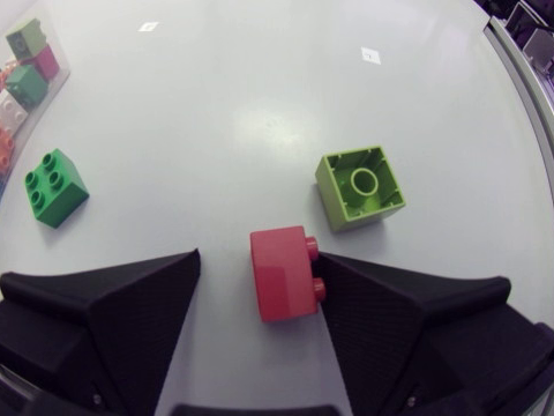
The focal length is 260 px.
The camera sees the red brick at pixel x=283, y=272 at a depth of 0.084 metres.
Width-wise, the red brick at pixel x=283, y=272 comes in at 0.019 metres.
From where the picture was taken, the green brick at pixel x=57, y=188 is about 0.109 metres away.
